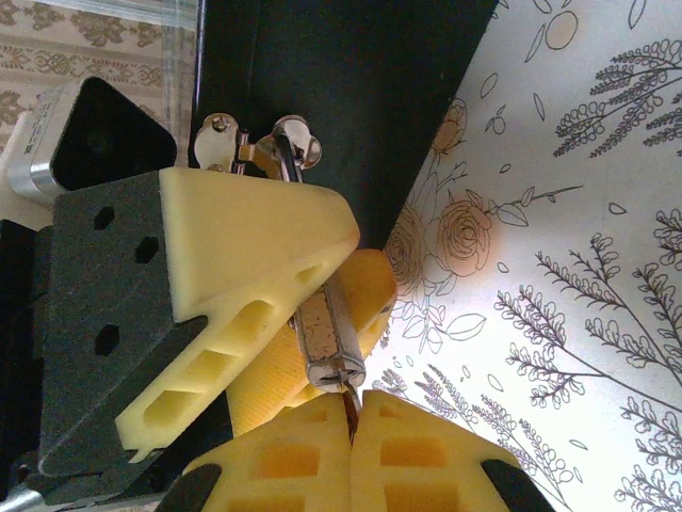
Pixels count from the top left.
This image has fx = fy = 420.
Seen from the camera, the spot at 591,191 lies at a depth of 10.1cm.
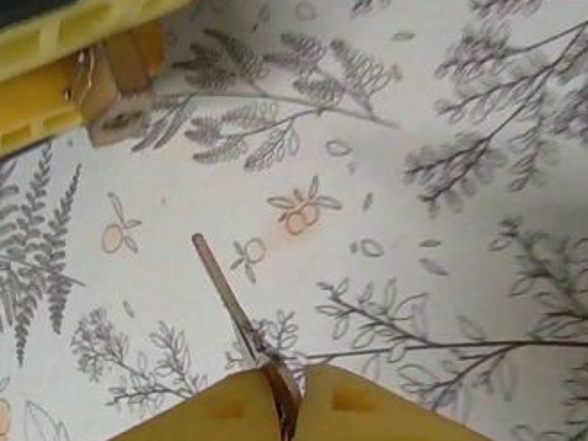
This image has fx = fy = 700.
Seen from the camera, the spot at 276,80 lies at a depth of 16.4cm.
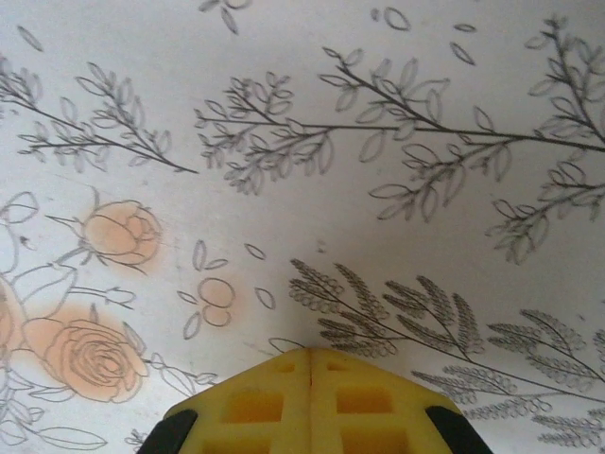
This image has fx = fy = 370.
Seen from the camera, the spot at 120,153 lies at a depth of 8.1cm.
